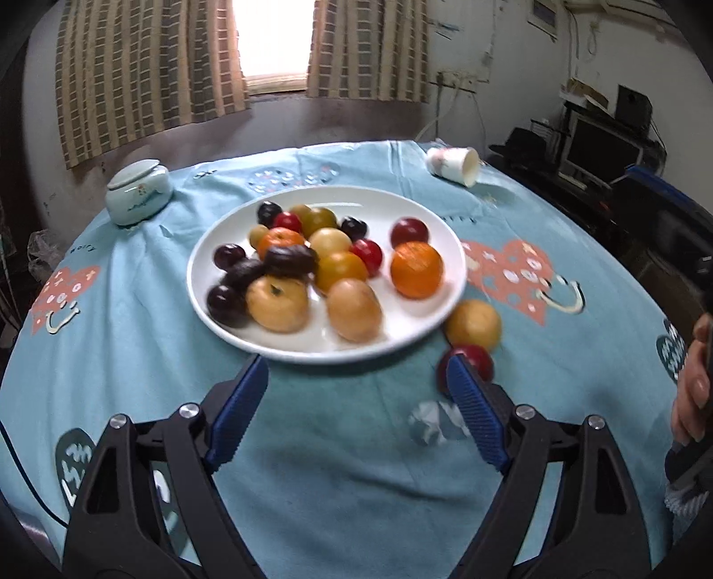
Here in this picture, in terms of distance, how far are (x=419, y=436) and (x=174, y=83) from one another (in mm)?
1029

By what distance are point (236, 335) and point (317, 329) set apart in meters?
0.060

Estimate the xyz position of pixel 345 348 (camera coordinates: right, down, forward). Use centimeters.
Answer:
(-0.8, 4.6, 18.7)

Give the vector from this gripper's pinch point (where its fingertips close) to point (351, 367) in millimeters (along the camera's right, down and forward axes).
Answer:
(-3, 25, 53)

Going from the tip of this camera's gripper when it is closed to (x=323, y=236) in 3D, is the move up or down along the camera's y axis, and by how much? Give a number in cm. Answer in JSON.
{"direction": "up", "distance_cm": 7.4}

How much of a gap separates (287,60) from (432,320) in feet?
3.481

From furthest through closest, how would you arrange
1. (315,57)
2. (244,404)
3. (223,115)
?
(223,115)
(315,57)
(244,404)

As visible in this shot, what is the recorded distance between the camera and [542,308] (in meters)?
0.226

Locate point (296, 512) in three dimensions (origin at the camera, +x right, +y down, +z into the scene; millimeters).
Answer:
(-33, 128, 109)

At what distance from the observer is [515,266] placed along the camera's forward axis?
273 millimetres

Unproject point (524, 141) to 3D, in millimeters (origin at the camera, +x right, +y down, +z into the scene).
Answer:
(735, -616, 915)

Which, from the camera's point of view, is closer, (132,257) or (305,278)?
(305,278)

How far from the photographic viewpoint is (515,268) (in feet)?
0.886

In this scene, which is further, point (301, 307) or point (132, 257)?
point (132, 257)

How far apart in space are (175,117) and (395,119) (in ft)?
2.767

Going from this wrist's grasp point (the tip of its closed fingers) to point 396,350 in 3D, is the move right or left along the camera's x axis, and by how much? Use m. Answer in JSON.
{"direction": "right", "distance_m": 0.030}

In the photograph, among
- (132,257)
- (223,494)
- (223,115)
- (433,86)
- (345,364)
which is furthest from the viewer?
(433,86)

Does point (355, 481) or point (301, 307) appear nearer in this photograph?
point (355, 481)

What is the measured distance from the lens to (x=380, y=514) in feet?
0.363

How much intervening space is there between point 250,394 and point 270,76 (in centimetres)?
108.2

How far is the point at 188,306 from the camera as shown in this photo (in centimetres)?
21.7

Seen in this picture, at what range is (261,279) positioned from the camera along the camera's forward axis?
0.638 feet

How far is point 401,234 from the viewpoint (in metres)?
0.252

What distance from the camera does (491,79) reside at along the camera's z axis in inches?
35.92

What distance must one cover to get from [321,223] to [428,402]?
18.7cm

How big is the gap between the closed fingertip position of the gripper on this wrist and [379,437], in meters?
0.064

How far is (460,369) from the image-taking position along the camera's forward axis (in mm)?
101
